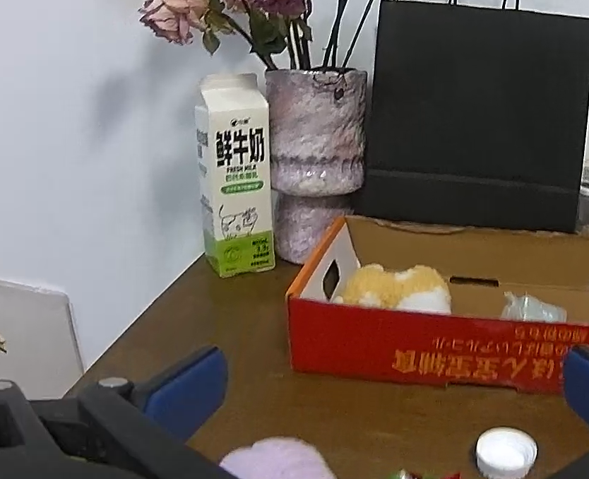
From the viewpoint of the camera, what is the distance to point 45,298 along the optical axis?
938 millimetres

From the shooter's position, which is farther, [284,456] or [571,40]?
[571,40]

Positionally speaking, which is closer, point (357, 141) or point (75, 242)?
point (357, 141)

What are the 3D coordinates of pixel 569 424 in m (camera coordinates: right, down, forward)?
(0.204, 0.146, 0.345)

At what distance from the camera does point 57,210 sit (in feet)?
2.871

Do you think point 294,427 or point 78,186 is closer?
point 294,427

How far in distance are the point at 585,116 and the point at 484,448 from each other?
0.396 meters

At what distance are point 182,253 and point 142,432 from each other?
2.529ft

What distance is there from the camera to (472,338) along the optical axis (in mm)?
383

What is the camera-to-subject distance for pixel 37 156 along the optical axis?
852 millimetres

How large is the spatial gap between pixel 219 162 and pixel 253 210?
0.071m

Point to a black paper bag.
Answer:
[481,116]

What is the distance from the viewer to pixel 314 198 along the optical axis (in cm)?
63.0

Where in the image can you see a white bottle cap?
(505,452)

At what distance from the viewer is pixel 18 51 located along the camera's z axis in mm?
798

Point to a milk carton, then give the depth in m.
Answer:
(235, 185), 0.602 m

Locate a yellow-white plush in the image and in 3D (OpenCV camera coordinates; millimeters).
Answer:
[395, 289], at (92, 46, 480)

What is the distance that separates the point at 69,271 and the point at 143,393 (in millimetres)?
891

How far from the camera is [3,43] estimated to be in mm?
801

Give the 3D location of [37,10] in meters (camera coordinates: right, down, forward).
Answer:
(-0.458, -0.376, 0.767)

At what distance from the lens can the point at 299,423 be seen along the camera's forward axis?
37.9 centimetres

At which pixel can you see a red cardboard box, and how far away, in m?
(469,357), 0.390 m
